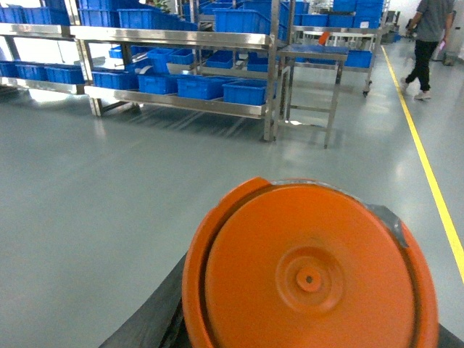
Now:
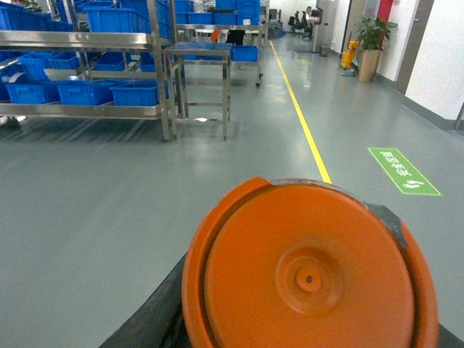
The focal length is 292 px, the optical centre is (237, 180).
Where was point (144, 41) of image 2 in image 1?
[262, 42]
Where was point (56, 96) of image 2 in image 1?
[174, 88]
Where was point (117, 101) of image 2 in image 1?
[226, 97]
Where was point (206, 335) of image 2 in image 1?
on the gripper
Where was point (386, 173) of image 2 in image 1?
out of view
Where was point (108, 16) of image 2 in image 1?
[233, 17]
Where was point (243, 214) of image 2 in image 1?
moved
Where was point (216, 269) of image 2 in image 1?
moved
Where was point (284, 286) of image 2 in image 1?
moved
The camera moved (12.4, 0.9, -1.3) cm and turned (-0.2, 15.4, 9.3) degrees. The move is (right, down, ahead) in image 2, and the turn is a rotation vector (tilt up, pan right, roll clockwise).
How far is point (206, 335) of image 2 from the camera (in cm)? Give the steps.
Same point in image 1: it moves with the camera, so can't triangulate
Depth: about 6.6 cm
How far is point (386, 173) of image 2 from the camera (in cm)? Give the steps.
Same point in image 1: out of view, so can't triangulate
Depth: about 224.6 cm
